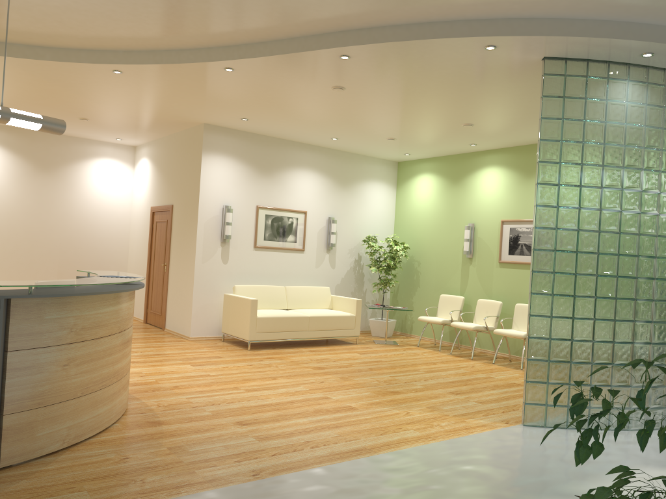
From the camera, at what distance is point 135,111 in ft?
27.5

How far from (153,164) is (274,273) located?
10.2ft

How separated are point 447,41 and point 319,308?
5.68 meters

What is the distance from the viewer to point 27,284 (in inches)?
143

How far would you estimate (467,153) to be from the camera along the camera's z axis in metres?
9.96

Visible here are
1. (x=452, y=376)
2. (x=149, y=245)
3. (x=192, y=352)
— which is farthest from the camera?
(x=149, y=245)

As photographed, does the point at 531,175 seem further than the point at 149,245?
No

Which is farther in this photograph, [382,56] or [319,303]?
[319,303]

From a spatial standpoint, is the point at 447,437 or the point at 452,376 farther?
the point at 452,376

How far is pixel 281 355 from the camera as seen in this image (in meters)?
8.01

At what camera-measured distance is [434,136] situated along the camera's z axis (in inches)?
348

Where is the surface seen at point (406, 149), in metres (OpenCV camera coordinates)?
(1.28, -1.74, 10.03)

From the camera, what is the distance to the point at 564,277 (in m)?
5.22

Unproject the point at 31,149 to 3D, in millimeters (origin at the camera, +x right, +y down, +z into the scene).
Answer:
(-5390, -1785, 10313)

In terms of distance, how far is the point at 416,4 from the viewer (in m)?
4.66

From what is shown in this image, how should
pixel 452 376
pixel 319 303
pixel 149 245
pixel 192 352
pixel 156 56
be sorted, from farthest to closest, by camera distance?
pixel 149 245 → pixel 319 303 → pixel 192 352 → pixel 452 376 → pixel 156 56

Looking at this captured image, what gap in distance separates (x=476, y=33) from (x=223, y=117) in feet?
14.9

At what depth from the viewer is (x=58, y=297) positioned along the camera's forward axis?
3794mm

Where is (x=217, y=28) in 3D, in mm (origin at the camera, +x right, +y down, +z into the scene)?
(-1084, -2080, 5416)

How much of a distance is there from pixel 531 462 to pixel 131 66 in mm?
5484

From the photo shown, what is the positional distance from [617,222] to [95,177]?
9.21 metres

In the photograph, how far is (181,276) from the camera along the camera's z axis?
923 centimetres

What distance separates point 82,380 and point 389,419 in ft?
8.50
